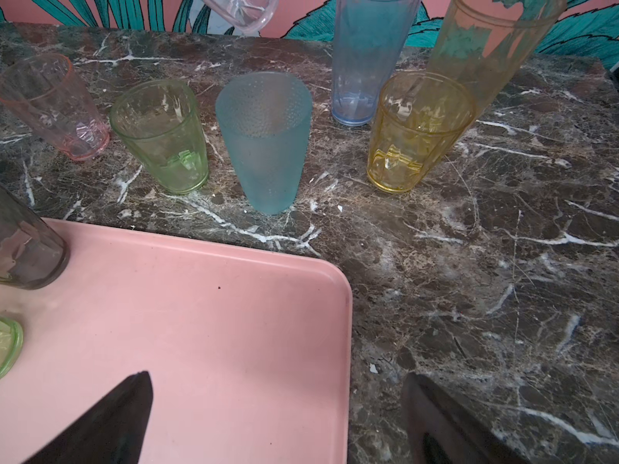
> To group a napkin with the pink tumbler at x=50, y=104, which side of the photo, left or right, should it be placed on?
left
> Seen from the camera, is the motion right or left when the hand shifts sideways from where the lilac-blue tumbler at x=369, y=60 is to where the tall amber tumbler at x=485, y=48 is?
right
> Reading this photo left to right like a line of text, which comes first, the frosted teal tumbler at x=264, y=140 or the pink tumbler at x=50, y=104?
the pink tumbler
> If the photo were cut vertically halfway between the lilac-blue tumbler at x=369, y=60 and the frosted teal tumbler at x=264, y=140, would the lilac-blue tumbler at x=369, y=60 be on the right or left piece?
right
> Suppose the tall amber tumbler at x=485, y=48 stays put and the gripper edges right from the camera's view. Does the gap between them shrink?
yes
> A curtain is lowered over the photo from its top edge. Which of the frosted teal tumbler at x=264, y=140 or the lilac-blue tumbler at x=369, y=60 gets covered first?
the lilac-blue tumbler
